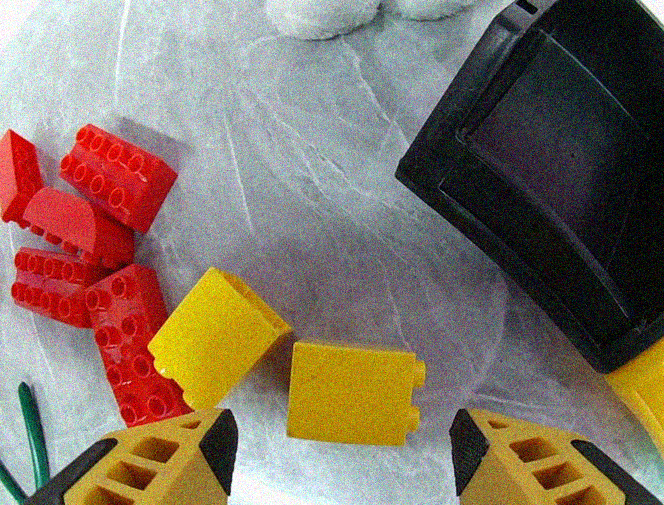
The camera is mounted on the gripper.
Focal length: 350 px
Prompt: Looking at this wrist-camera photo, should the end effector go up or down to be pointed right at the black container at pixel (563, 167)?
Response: Up

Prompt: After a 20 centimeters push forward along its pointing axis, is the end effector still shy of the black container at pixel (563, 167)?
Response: No

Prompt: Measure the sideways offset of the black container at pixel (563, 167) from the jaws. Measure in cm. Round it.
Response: Right by 11 centimeters

